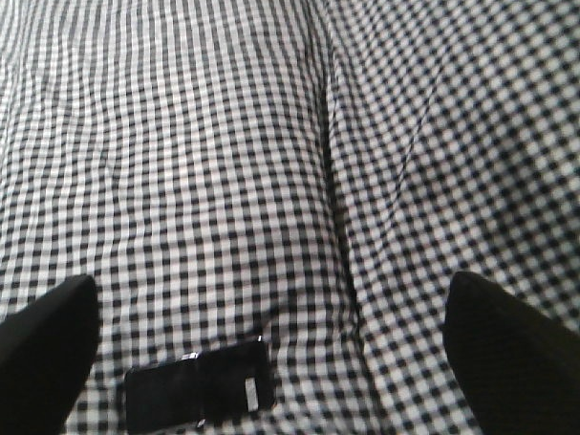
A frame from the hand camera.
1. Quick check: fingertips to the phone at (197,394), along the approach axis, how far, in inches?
11
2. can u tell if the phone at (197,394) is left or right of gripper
left
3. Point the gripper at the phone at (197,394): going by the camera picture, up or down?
down
